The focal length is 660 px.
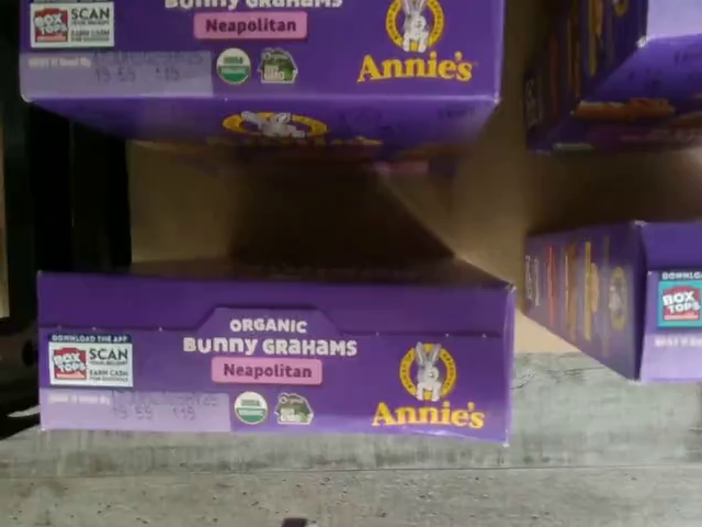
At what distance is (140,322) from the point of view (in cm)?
18.9

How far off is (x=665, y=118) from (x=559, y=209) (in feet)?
0.347

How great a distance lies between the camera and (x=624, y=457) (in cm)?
44.2

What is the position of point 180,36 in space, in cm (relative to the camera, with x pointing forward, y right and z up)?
(18.6, -5.0, 6.7)

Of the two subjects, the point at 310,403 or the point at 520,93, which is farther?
the point at 520,93

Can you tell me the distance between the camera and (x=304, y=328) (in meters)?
0.185

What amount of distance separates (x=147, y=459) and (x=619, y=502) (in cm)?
32.7

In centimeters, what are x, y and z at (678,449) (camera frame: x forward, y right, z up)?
(43.8, 20.9, -11.4)

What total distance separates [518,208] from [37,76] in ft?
0.867

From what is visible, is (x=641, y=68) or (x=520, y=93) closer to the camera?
(x=641, y=68)

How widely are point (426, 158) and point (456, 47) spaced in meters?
0.104

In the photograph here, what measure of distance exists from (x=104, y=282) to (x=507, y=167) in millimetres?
255

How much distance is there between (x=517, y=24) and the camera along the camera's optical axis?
1.247 ft

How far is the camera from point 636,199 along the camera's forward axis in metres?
0.374

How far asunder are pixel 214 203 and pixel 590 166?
21.9 centimetres

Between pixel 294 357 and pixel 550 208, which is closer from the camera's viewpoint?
pixel 294 357

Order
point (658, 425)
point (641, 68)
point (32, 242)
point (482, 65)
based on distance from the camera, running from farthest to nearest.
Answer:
point (658, 425), point (32, 242), point (641, 68), point (482, 65)

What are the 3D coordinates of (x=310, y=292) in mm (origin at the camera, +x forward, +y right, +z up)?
(185, -14, -5)

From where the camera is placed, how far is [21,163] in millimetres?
333

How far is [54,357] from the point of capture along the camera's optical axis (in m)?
0.192

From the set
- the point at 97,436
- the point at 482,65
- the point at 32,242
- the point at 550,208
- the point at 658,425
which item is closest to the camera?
the point at 482,65

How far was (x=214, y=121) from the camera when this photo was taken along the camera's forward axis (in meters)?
0.215

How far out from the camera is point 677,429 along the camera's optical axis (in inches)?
17.26
